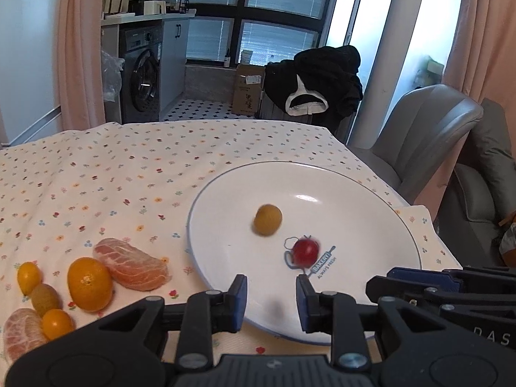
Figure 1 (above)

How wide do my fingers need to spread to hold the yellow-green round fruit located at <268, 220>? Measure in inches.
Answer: 1.0
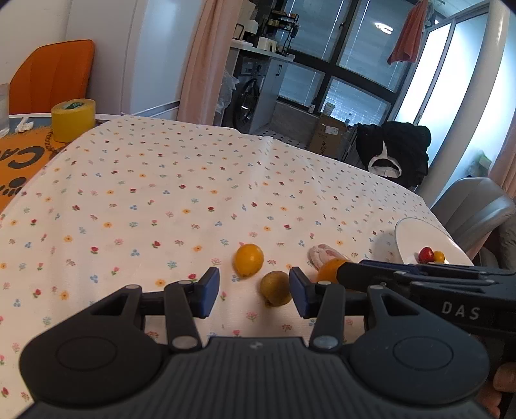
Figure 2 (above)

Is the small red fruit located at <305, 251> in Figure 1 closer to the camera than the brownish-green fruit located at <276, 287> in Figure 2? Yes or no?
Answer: no
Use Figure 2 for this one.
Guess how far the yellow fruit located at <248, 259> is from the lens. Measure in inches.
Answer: 7.4
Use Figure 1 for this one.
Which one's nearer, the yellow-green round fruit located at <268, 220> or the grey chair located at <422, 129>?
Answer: yellow-green round fruit
